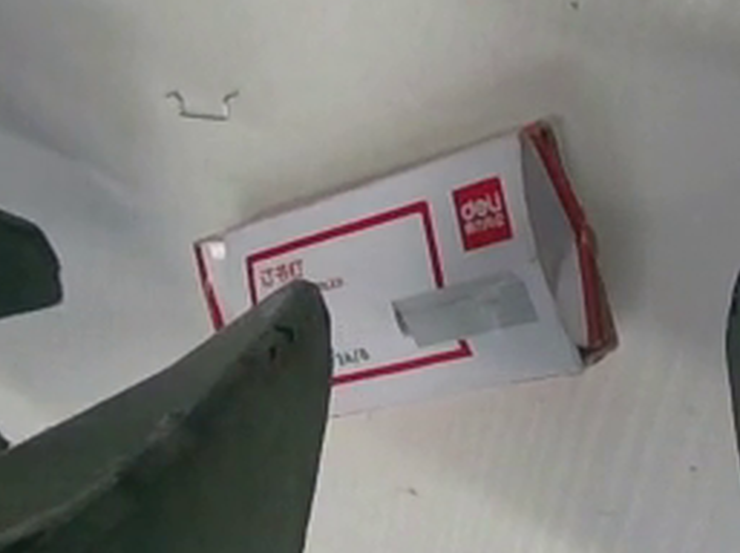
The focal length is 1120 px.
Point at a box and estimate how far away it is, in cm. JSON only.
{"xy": [456, 266], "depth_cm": 17.9}
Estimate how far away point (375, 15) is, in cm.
19.8
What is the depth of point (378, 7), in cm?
19.7
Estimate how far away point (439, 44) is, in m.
0.193
